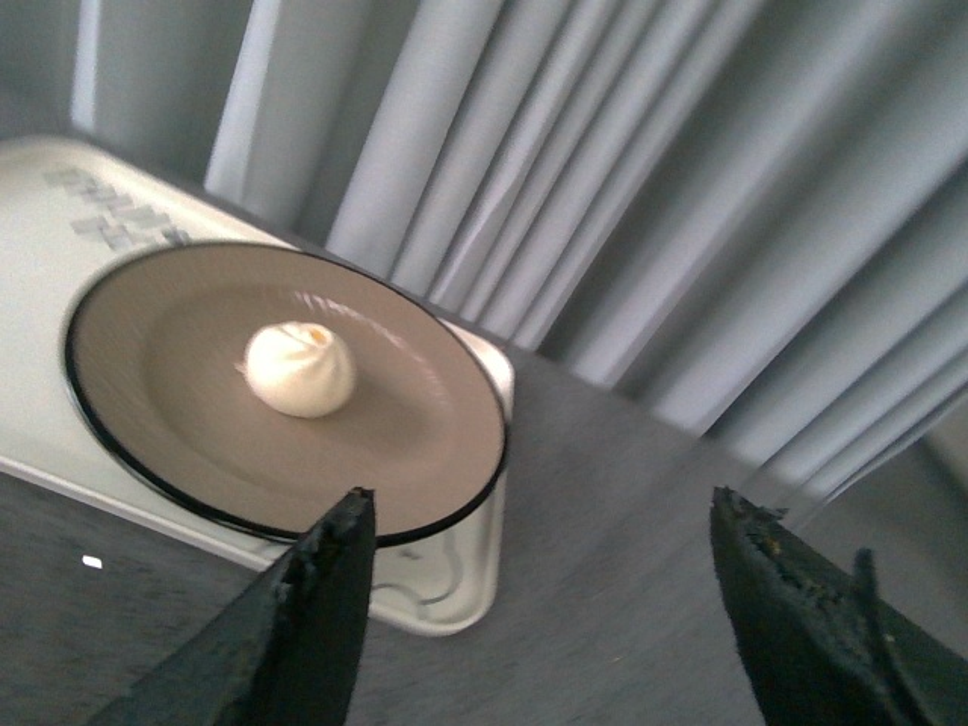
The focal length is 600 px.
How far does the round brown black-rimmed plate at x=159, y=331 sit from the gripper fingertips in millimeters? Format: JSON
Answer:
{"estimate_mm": 279}
